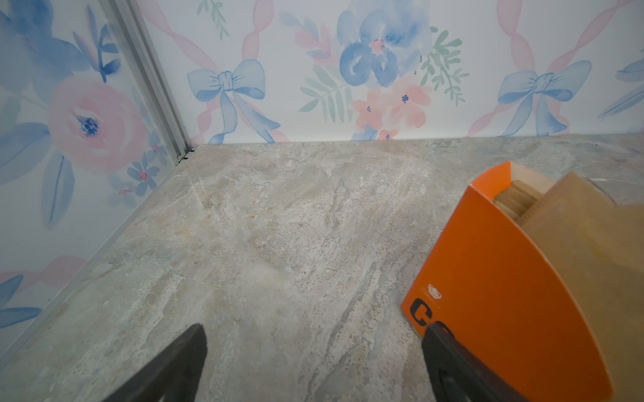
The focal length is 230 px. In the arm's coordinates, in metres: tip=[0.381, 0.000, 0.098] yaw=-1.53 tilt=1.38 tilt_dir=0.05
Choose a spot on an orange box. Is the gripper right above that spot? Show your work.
Orange box: pixel (488, 278)
Spot straight below the gripper: below the picture
Gap right in the picture ~ 0.088 m
Gap up in the picture ~ 0.024 m
Picture right, in the arm's axes = (cos(yaw), sin(yaw)) = (cos(-1.53), sin(-1.53)) = (0.041, -0.999)
Picture up, in the arm's axes = (-sin(yaw), cos(yaw)) = (0.999, 0.041)
Move = gap right * picture right + gap up * picture up = 0.088 * (0.041, -0.999) + 0.024 * (0.999, 0.041) = (0.028, -0.087) m
Goal = tip + move = (0.381, 0.000) + (0.028, -0.087) = (0.409, -0.087) m
Length of the move = sqrt(0.028**2 + (-0.087)**2) = 0.091 m
Lined up (within 0.02 m)? 0.091 >= 0.02, so no
